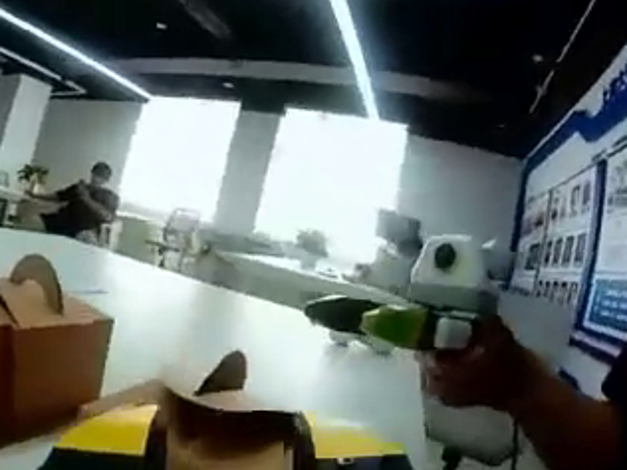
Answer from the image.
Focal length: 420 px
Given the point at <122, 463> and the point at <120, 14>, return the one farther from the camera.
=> the point at <120, 14>
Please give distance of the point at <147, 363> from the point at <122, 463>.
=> 0.40 meters
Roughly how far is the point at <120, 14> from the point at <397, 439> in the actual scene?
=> 3.94 meters
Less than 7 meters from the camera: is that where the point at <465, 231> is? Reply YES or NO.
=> YES
